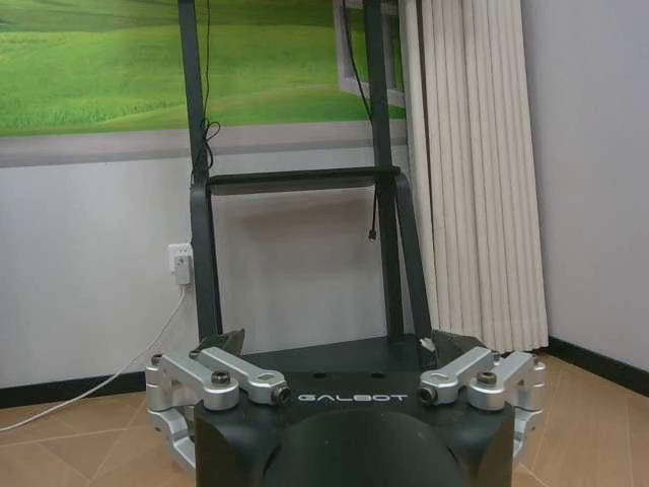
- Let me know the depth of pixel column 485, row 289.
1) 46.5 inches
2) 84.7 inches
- 1
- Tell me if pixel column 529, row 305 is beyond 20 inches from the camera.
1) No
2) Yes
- 2
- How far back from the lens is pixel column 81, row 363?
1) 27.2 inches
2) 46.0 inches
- 2
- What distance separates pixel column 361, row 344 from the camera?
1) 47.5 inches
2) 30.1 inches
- 1
